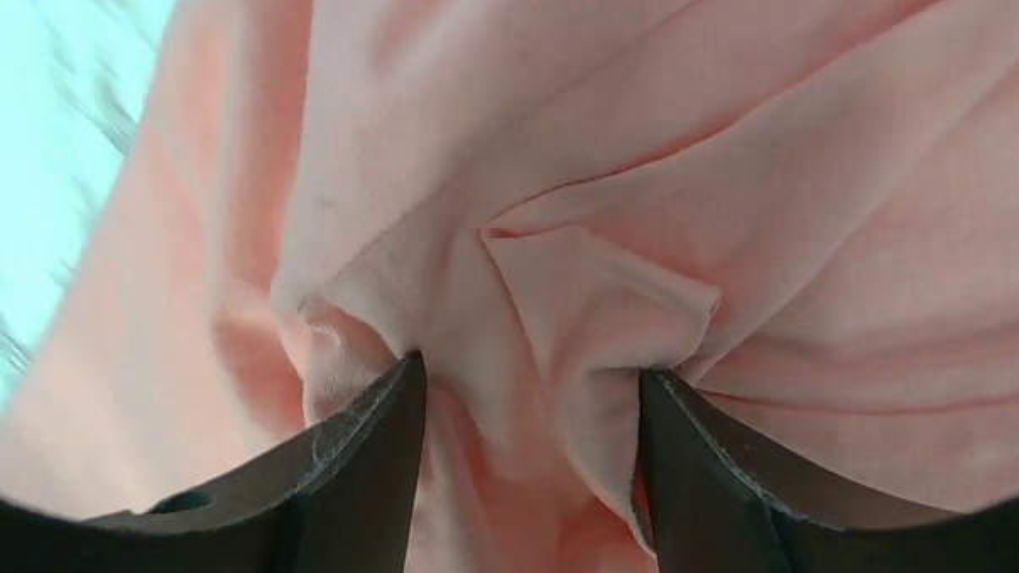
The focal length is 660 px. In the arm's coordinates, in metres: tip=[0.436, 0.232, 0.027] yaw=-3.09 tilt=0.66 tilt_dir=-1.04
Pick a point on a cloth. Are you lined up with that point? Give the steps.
Cloth: pixel (550, 134)
Going straight down, the gripper lands at: (529, 376)
Gap right in the image ~ 0.005 m
Gap up in the image ~ 0.054 m
Image right, in the arm's axes = (cos(yaw), sin(yaw)) = (cos(-3.09), sin(-3.09)) = (-0.999, -0.052)
Image up, in the arm's axes = (-sin(yaw), cos(yaw)) = (0.052, -0.999)
Move = gap right * image right + gap up * image up = 0.005 * (-0.999, -0.052) + 0.054 * (0.052, -0.999) = (-0.002, -0.054) m
Target = tip + move = (0.436, 0.232) + (-0.002, -0.054) = (0.434, 0.178) m
Distance to move = sqrt((-0.002)**2 + (-0.054)**2) = 0.054 m
Lined up (within 0.02 m)? 0.054 >= 0.02, so no
